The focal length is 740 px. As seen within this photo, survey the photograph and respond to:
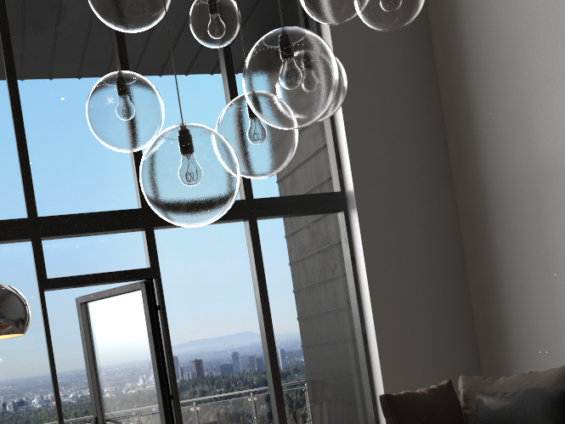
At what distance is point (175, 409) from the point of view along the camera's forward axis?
5.60 metres

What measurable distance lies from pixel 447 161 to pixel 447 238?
26.2 inches

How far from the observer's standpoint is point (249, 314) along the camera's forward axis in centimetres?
605

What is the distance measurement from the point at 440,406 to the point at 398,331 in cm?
130

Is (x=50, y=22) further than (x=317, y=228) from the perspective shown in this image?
No

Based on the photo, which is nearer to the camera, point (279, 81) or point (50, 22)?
point (279, 81)

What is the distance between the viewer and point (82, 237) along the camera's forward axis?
18.8 ft

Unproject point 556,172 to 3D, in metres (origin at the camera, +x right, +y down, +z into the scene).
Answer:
(1.93, -0.26, 5.54)

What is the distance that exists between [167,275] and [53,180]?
113 centimetres

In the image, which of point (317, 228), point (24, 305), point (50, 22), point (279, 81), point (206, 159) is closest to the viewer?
point (206, 159)

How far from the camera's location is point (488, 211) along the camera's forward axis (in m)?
6.25

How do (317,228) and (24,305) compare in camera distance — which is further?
(317,228)

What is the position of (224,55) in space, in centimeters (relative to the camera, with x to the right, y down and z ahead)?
(-48, -124, 636)

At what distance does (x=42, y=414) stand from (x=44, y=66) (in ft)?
8.71

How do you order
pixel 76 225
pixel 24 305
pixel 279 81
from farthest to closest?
pixel 76 225 > pixel 24 305 > pixel 279 81

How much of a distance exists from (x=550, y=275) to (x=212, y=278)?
256cm

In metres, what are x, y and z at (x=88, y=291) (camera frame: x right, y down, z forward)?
(-5.86, 2.37, 22.21)

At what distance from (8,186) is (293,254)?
2.32 metres

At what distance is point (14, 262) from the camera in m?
5.50

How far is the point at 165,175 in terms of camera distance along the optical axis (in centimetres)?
169

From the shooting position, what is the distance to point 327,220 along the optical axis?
6.48 metres

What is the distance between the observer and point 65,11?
608 cm

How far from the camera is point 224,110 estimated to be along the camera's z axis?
2.16 m
